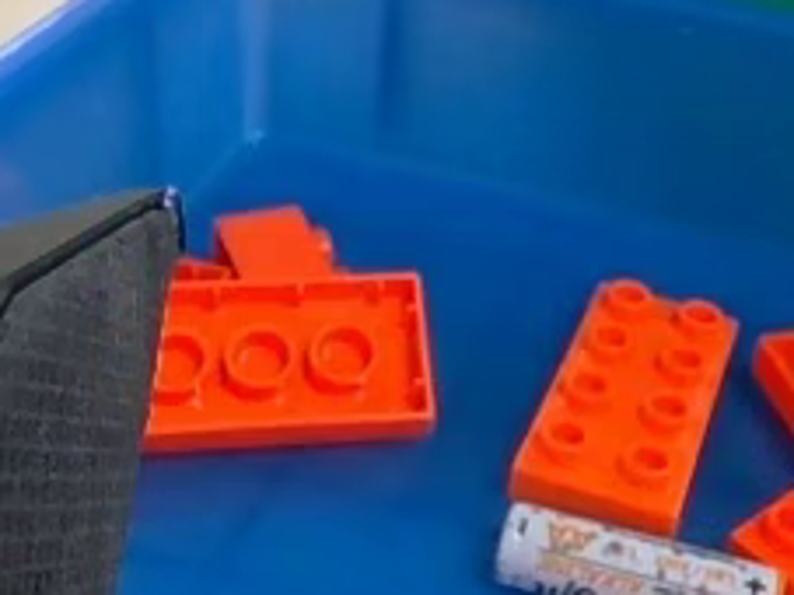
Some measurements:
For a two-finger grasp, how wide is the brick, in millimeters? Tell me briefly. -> 30 mm or so.
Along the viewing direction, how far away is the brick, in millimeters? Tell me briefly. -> I'd say 262 mm.
